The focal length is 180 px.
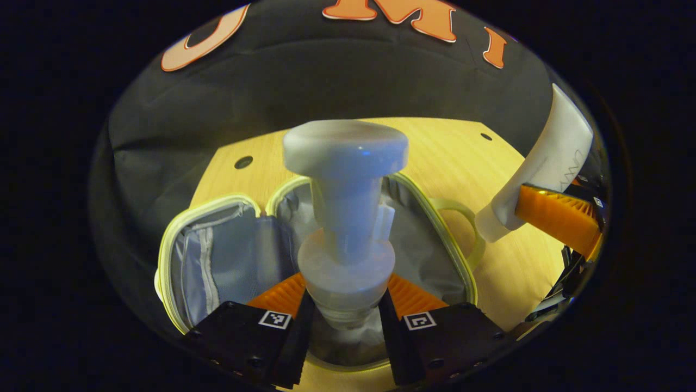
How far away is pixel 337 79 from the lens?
12.20 inches

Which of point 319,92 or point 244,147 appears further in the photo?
point 244,147

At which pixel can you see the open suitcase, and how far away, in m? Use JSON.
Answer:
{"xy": [228, 255], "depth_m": 0.195}

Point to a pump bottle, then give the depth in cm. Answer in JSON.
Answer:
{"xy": [345, 217], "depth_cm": 6.4}

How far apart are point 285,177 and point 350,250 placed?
310 millimetres

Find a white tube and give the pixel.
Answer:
[544, 169]

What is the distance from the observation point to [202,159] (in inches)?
15.77

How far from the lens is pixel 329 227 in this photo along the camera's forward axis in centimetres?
6.9

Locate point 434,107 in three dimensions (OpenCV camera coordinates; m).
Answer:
(0.290, -0.342, 0.447)

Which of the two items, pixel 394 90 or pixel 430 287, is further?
pixel 394 90

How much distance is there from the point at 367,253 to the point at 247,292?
0.629ft

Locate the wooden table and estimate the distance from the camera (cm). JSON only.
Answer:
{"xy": [451, 158], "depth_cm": 37.5}

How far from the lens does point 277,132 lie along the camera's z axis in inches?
18.14

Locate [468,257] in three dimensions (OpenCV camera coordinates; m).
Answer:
(0.189, 0.105, 0.203)

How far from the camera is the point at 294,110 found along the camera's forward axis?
365mm

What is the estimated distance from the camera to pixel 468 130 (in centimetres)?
46.8

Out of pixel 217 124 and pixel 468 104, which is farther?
pixel 468 104

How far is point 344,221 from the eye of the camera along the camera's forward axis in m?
0.065

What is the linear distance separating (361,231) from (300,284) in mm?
80

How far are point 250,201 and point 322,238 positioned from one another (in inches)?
7.26

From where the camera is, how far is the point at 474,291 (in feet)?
0.421
